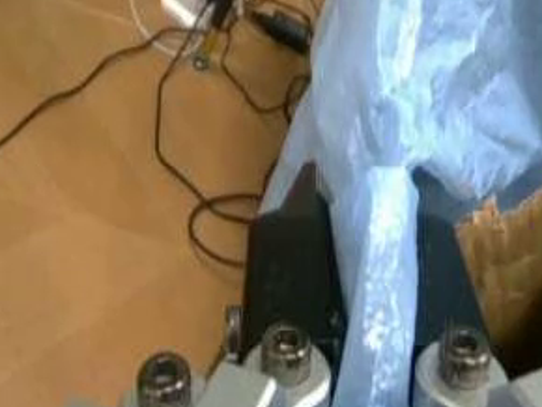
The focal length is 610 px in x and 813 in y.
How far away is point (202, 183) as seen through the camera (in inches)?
42.95

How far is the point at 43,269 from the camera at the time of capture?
91.6cm

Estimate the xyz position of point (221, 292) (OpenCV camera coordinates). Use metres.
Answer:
(-0.080, 0.110, 0.995)

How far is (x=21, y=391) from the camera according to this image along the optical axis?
82.4 centimetres

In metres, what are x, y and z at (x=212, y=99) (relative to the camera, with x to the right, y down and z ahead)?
(-0.115, -0.153, 1.196)

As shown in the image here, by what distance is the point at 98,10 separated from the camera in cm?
121.1

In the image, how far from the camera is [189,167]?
3.609 feet

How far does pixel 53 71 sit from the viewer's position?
109.8cm

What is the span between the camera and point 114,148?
3.488 feet

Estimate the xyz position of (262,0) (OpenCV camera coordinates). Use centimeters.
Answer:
(-1.8, -35.1, 139.5)

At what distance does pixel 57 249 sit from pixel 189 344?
0.762 feet

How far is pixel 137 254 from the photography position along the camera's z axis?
0.979m

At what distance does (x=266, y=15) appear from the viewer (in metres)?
1.356
